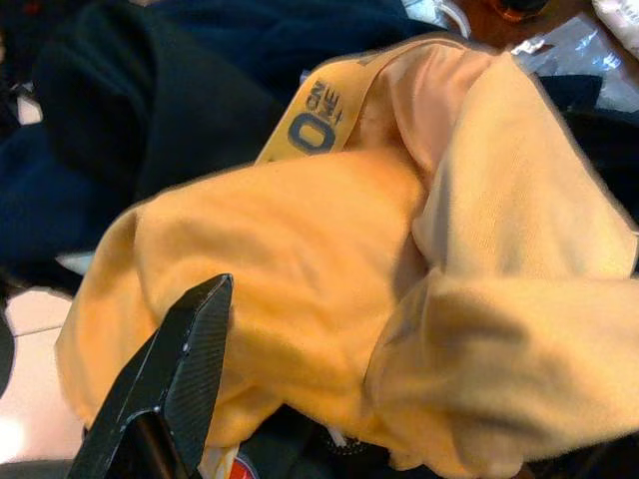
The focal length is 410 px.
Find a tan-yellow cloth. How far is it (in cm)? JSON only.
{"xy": [475, 354], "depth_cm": 7.6}
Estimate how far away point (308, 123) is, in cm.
16.2
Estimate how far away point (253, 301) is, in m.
0.115
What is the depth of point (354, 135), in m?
0.159
